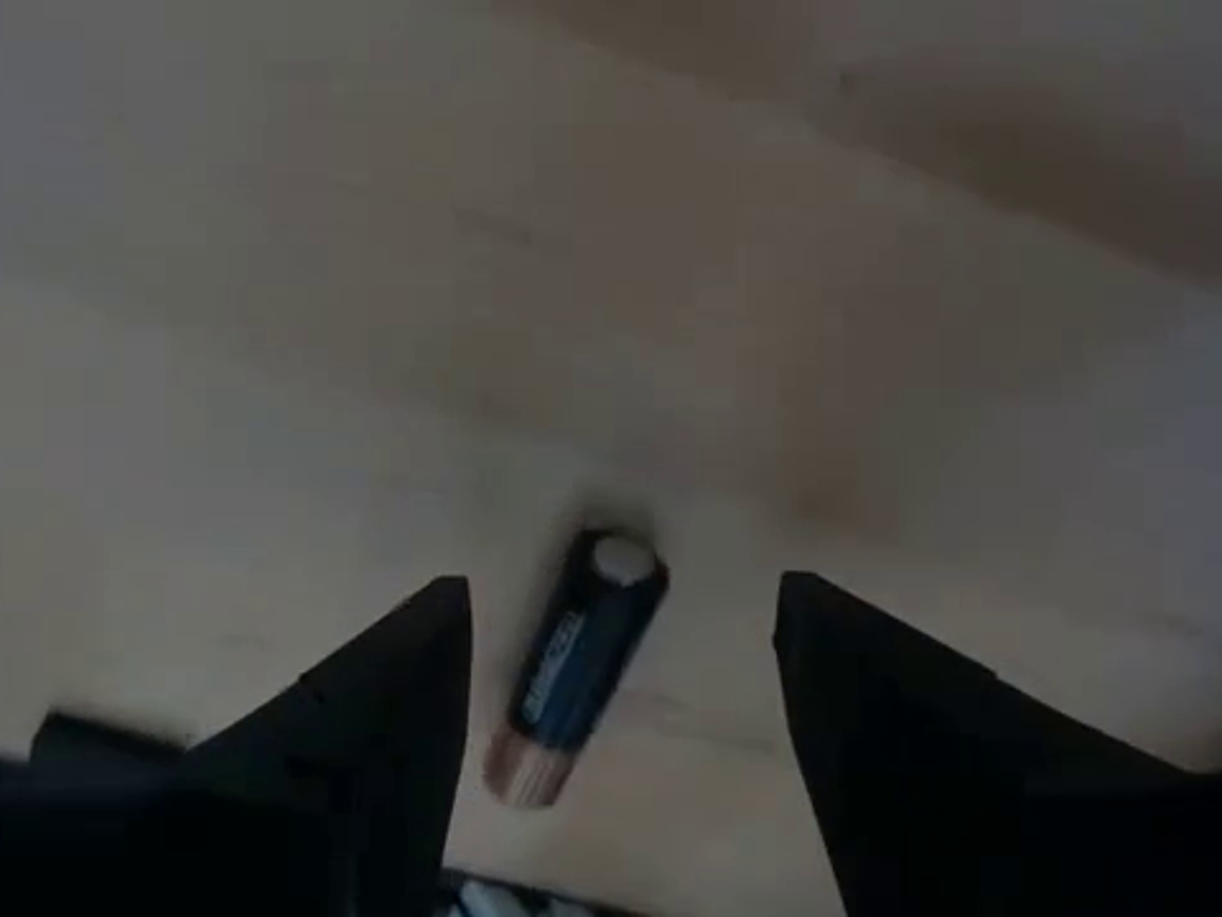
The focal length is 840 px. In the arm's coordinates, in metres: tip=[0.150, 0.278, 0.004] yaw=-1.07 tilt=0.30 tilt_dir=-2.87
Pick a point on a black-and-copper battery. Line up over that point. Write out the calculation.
Black-and-copper battery: at (584, 666)
Where the gripper would land: (619, 586)
Gap right in the image ≈ -0.004 m
Gap up in the image ≈ -0.014 m
Image right, in the arm's axes = (cos(yaw), sin(yaw)) = (cos(-1.07), sin(-1.07)) = (0.480, -0.877)
Image up, in the arm's axes = (-sin(yaw), cos(yaw)) = (0.877, 0.480)
Move = gap right × image right + gap up × image up = -0.004 × (0.480, -0.877) + (-0.014) × (0.877, 0.480) = (-0.014, -0.003) m
Goal = tip + move = (0.150, 0.278) + (-0.014, -0.003) = (0.136, 0.275) m
Length of the move = √((-0.014)² + (-0.003)²) = 0.014 m
Lined up already (within 0.02 m)? 0.014 < 0.02, so yes
